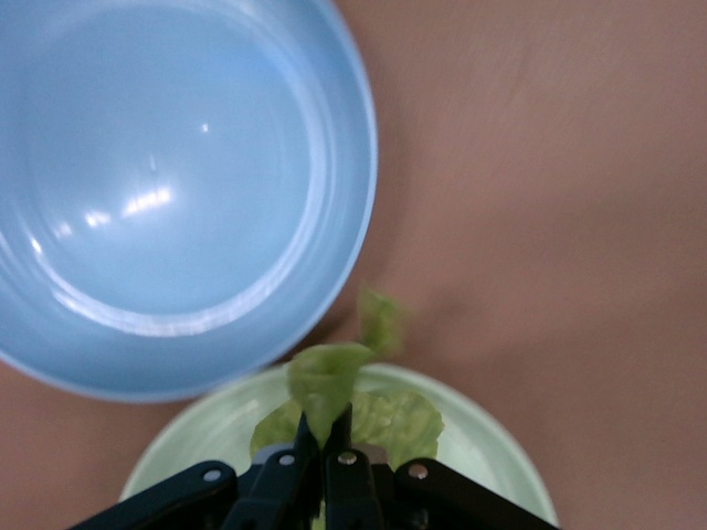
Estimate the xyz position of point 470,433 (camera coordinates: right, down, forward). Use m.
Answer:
(0.049, 0.072, 0.184)

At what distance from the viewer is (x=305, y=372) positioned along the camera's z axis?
5.99 inches

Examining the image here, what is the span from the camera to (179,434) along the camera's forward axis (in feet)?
0.586

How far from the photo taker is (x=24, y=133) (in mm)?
186

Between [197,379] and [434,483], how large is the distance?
0.379ft

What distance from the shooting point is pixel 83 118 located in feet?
0.611

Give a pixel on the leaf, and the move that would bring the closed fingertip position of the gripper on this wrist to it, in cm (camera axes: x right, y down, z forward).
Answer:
(327, 381), offset (0.1, -2.0, -1.6)

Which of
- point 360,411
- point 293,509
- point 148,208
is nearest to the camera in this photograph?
point 293,509

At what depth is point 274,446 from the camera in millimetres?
136

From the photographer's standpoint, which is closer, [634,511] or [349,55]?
[349,55]

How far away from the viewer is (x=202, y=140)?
186mm

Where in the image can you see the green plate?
[485,453]

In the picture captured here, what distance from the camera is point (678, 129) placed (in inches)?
7.48

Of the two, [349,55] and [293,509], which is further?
[349,55]

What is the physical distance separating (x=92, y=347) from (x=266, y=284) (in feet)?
0.270

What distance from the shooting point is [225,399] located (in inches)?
7.22

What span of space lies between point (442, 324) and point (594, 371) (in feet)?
0.250

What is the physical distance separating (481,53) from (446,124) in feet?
0.112

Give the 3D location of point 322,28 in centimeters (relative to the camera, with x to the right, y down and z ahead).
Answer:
(-1.4, -9.6, 17.1)
